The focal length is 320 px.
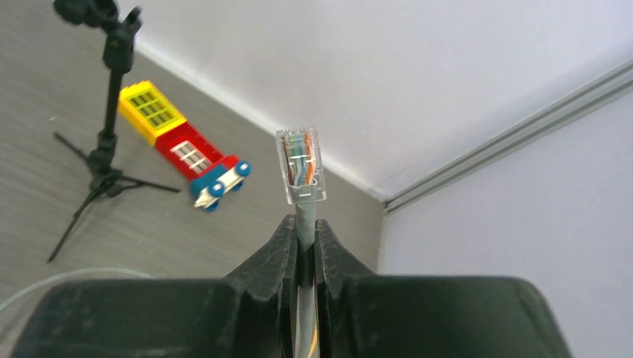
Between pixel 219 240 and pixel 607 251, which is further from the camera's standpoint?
pixel 219 240

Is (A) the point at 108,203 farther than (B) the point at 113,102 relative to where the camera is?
Yes

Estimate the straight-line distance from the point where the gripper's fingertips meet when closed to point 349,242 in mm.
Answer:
552

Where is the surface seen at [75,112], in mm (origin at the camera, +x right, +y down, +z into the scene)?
(-366, -110, 494)

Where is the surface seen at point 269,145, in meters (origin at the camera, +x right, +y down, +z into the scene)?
(-0.090, -0.078, 0.680)

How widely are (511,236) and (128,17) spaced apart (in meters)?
0.565

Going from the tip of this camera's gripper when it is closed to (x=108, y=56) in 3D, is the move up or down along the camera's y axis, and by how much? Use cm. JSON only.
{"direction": "up", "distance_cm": 11.8}

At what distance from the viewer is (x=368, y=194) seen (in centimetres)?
78.5

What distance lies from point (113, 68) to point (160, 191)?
11.17 inches

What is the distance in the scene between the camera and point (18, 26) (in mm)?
505

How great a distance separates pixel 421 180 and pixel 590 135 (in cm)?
31.0

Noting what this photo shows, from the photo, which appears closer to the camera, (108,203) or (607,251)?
(607,251)

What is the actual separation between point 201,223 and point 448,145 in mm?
492

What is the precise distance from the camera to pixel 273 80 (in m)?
0.621

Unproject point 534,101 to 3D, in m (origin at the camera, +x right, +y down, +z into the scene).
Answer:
(0.377, -0.139, 0.541)

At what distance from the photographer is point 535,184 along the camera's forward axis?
1.686 feet

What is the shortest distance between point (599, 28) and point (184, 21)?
64.4 centimetres

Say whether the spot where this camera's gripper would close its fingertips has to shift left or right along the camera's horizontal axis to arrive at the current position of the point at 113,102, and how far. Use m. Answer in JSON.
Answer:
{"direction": "left", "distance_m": 0.182}

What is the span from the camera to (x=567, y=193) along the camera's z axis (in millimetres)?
464

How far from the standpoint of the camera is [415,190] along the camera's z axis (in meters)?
0.740

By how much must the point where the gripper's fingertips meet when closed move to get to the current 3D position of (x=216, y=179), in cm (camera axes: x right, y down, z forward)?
(-15.4, -2.4, 37.5)

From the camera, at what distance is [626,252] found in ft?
1.227

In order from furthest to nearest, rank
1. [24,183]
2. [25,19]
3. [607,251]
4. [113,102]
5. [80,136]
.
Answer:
1. [25,19]
2. [80,136]
3. [24,183]
4. [607,251]
5. [113,102]

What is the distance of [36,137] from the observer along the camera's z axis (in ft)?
1.472

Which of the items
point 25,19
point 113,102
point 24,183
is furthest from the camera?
point 25,19

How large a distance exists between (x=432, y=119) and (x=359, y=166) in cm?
20.0

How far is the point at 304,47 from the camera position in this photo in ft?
1.829
